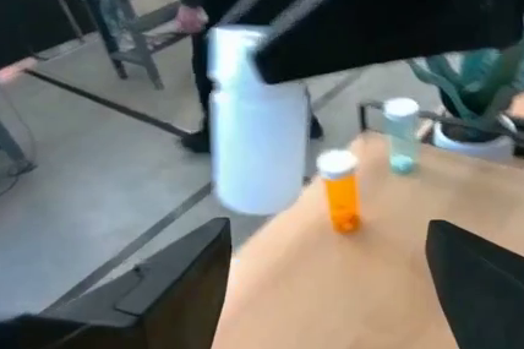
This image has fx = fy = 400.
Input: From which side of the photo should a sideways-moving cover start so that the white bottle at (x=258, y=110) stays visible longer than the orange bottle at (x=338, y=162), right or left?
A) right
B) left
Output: A
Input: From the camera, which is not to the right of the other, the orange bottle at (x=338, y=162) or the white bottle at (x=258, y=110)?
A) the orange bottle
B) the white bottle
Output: B
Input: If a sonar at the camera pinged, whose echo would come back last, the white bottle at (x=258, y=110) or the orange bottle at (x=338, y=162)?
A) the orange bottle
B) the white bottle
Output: A
